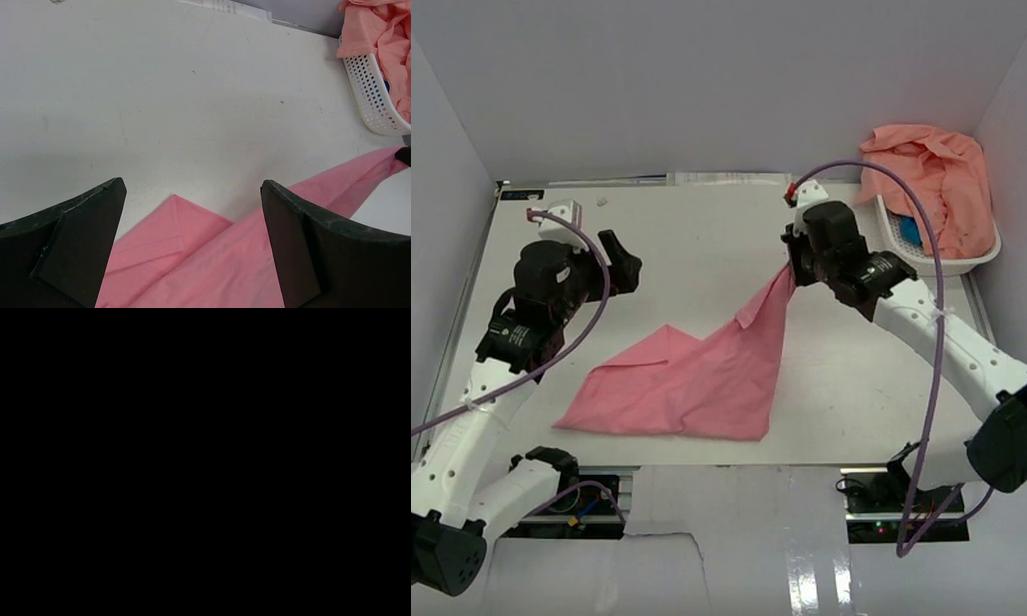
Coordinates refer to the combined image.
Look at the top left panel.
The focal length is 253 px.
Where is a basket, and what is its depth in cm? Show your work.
Pixel: (369, 90)
Edge pixels: (352, 57), (393, 135)
Size in pixels = √((393 − 352)² + (135 − 57)²) = 88 px
Actual size ≈ 21.9 cm
Distance from the camera = focal length × actual size / size in pixels = 253 × 21.9 / 88 = 63.0 cm
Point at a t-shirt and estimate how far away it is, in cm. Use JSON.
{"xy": [225, 256], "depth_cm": 39.3}
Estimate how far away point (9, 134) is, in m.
0.349
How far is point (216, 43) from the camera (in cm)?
53.3
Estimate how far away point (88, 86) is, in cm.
40.8
